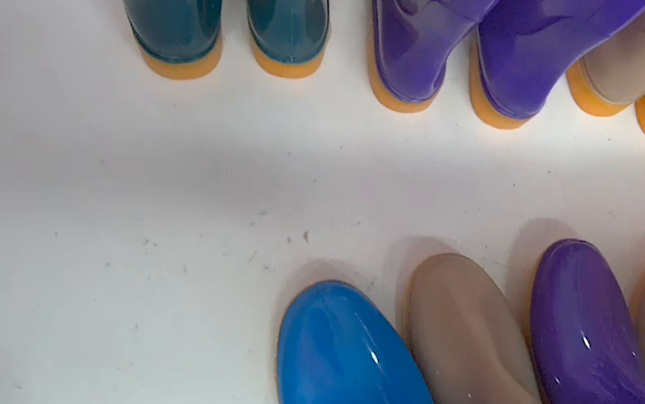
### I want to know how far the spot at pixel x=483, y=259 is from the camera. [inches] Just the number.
16.6

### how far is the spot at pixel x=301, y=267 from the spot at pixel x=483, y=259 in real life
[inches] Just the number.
5.6

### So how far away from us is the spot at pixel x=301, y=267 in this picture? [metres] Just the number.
0.414

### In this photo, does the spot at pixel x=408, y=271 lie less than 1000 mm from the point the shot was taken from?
Yes

